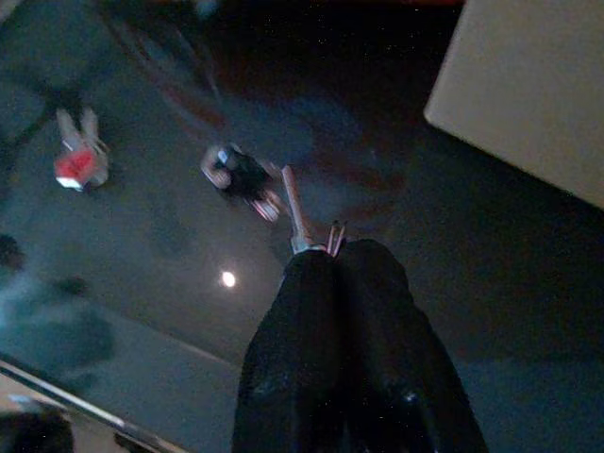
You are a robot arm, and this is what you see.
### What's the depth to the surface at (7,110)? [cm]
22.2cm.

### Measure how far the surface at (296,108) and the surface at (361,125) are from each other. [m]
0.035m.

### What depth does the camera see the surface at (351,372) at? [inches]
2.5in.

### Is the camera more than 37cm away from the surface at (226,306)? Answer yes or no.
No.

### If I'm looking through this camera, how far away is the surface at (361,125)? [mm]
187mm.

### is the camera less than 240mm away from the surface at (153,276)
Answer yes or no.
Yes.

